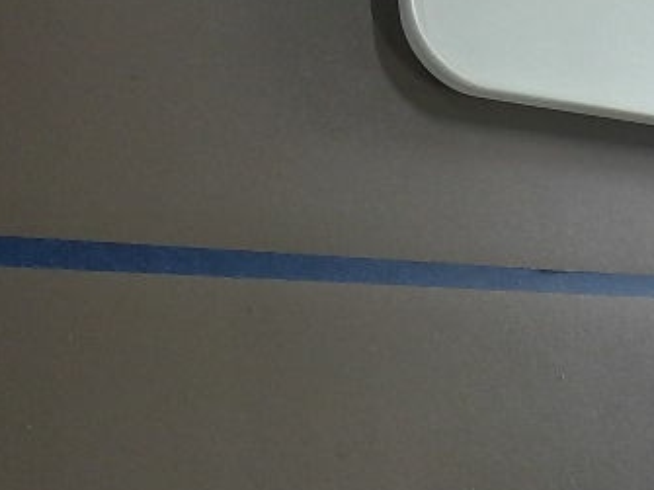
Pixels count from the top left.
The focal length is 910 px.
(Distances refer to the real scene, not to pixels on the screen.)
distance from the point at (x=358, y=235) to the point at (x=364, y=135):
0.041 m
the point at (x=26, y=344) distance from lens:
0.278 m
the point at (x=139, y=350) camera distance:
0.291 m
